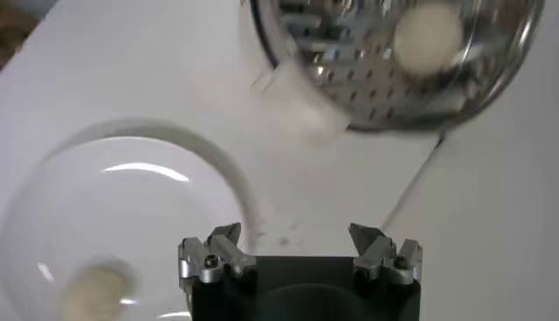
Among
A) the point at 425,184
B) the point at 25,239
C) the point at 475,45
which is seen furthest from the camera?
the point at 425,184

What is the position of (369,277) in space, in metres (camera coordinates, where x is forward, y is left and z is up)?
(0.148, -0.044, -0.059)

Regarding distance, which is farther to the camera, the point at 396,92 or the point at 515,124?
the point at 515,124

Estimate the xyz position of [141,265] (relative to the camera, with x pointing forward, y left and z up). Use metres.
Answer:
(0.437, 0.215, -0.154)

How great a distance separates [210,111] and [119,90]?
0.411ft

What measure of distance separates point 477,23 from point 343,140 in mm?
243

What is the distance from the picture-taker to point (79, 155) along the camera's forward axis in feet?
1.245

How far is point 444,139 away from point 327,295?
1.769 feet

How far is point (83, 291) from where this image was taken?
416 millimetres

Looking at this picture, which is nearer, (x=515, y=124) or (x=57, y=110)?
(x=57, y=110)

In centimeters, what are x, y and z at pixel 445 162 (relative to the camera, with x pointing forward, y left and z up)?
(57.0, -32.3, 0.2)

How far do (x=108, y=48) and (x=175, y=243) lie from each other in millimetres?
292

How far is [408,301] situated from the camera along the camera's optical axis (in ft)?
0.443

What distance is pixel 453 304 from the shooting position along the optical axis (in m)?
0.623

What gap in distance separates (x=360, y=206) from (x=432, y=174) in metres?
0.161

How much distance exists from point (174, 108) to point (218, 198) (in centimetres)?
14.7

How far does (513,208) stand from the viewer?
0.634 meters

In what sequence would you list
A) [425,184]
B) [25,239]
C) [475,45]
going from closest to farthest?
[475,45] → [25,239] → [425,184]

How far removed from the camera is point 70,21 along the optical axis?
368 mm

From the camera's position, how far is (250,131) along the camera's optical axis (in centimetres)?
45.7

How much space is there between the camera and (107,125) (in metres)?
0.398

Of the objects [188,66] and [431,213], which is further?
[431,213]

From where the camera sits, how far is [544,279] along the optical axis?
70.0 cm
